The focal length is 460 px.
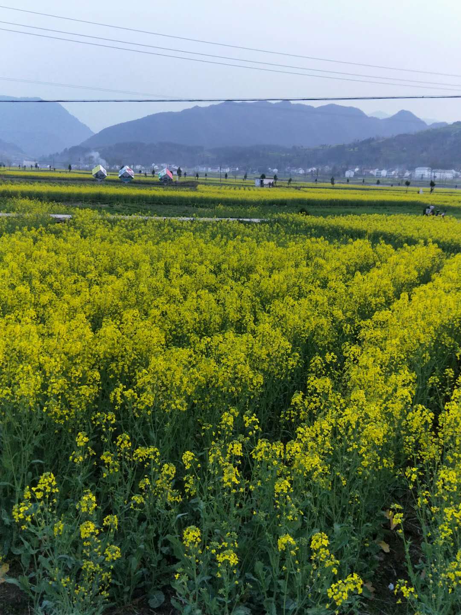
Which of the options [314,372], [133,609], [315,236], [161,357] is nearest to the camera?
[133,609]

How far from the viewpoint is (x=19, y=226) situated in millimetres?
17391

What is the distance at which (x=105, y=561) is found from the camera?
337 cm

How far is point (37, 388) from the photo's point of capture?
461 centimetres

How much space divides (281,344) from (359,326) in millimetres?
3326

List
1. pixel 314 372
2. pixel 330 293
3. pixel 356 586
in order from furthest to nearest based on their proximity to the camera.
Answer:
pixel 330 293, pixel 314 372, pixel 356 586

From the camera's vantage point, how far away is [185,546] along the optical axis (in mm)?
3596

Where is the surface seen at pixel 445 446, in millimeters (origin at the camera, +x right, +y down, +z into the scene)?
(2064, 1334, 4457)

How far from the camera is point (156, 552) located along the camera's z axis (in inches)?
152

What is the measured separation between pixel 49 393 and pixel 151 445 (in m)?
1.13

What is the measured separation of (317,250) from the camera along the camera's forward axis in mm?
15711

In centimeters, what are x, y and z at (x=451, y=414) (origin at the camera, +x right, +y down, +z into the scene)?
(217, 105, 455)

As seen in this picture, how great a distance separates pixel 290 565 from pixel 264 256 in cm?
1096

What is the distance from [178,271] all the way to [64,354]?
538 centimetres

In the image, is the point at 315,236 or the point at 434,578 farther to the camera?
the point at 315,236

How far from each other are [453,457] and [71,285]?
697 centimetres

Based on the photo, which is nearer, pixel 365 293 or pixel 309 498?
pixel 309 498

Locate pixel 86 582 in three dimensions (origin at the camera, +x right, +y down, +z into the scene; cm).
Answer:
(-98, 186, 315)

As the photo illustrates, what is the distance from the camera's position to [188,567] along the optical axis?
10.2 ft

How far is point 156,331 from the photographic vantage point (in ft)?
19.7

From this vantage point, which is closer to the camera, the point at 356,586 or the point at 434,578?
the point at 356,586

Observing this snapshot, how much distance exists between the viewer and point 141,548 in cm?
355

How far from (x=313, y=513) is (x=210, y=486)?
927mm
